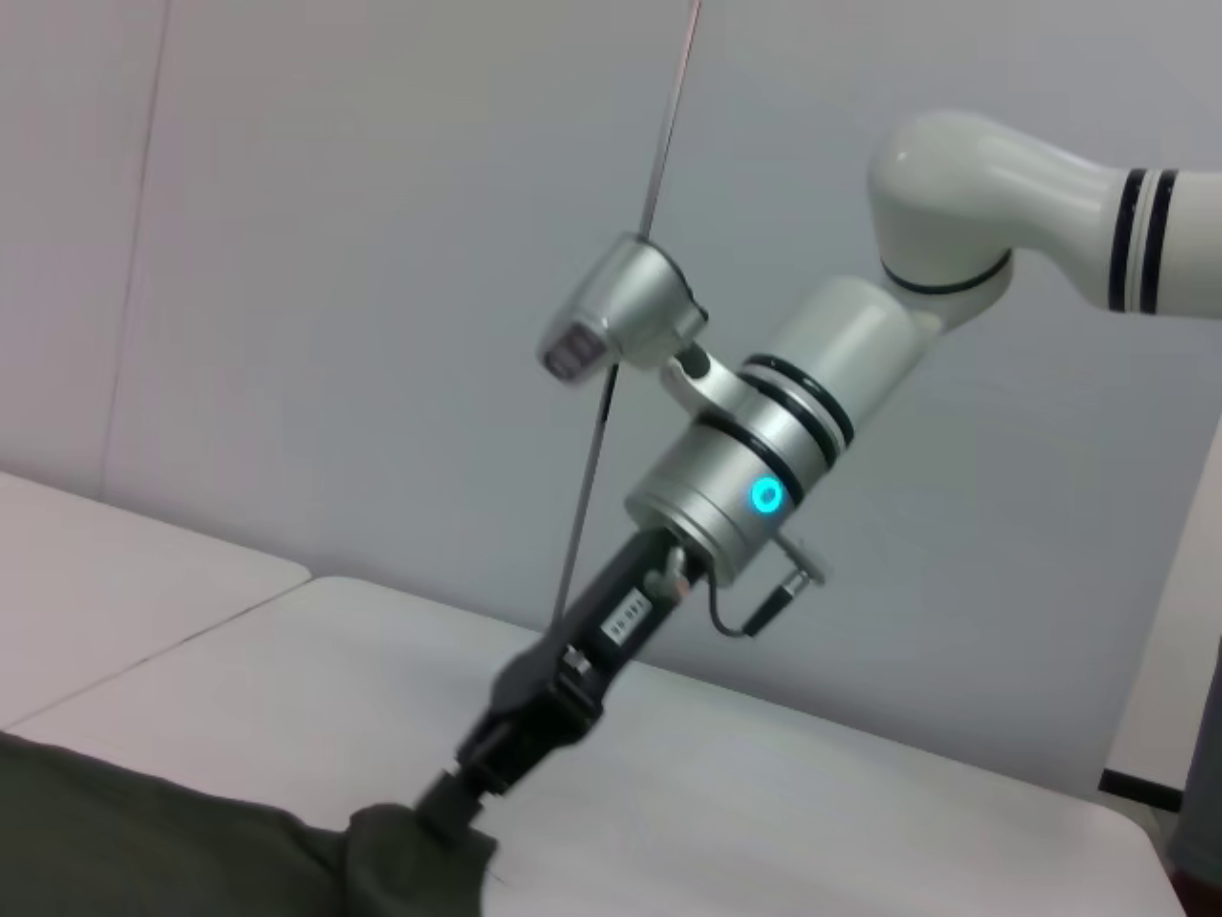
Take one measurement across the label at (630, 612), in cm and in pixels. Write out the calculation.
Actual size: about 2.2 cm
Endpoints: (608, 638), (645, 596)
Size in the image = sqrt((645 - 608)^2 + (638 - 596)^2) = 56 px
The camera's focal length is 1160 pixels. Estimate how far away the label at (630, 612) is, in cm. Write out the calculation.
Distance = focal length * actual size / size in the image = 1160 * 2.2 / 56 = 45.6 cm
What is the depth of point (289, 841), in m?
0.48
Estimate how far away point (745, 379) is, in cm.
50.3
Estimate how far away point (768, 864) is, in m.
0.57
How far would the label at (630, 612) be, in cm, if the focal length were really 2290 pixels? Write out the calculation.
Distance = focal length * actual size / size in the image = 2290 * 2.2 / 56 = 90.0 cm
